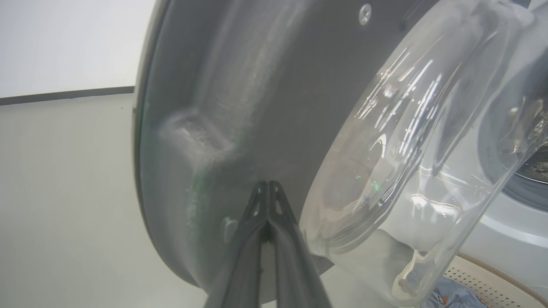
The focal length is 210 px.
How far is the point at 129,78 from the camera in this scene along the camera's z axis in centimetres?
125.2

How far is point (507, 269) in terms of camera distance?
1.481ft

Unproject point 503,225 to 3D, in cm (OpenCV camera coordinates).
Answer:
(47.3, 12.6, 41.9)

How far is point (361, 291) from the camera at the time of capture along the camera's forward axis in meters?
0.538

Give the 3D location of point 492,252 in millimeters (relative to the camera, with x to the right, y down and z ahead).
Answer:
(490, 198, 457)

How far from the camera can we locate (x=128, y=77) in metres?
1.252

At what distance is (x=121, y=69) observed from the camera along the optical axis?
121.5cm

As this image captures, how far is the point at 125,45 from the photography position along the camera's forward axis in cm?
117.1

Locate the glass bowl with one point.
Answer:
[411,141]

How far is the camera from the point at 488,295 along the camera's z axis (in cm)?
47.0

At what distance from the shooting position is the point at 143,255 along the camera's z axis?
584mm

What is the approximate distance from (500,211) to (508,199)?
0.102ft
